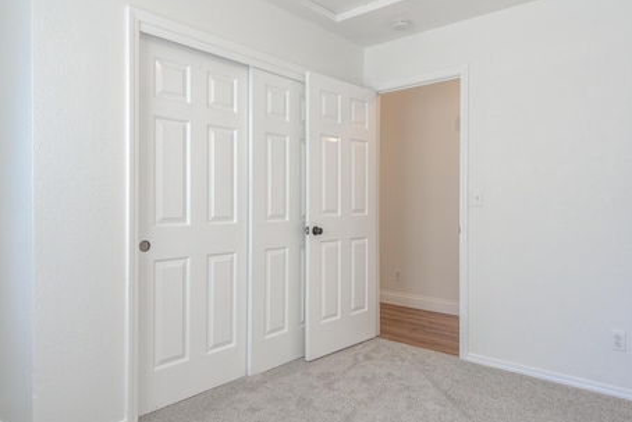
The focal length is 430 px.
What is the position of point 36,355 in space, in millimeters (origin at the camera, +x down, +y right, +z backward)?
(616, -1186, -1906)

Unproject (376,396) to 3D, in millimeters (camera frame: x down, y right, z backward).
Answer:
(1059, 349, -2480)

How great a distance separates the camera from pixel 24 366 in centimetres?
196

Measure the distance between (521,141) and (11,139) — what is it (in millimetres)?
2860

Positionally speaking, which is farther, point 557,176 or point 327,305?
point 327,305

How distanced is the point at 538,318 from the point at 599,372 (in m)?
0.43

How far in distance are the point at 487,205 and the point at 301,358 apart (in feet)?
5.53

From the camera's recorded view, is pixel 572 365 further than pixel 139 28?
Yes

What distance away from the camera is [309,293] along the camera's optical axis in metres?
3.00

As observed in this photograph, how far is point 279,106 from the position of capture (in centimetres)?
292

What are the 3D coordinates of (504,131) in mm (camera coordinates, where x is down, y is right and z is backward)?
(-536, 1276, -2865)

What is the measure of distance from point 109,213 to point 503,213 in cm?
238

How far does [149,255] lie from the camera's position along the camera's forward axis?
2304 millimetres

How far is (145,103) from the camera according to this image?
89.5 inches

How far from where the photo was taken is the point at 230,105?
265cm

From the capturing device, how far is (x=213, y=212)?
2571 mm

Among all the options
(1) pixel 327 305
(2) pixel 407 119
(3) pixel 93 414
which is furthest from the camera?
(2) pixel 407 119

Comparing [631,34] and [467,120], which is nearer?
[631,34]

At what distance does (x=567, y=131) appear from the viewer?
261 cm

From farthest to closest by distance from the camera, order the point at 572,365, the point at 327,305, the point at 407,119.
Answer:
the point at 407,119 → the point at 327,305 → the point at 572,365

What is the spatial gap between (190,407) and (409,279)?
293 cm

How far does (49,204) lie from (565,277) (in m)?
2.82

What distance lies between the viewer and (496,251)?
9.54ft
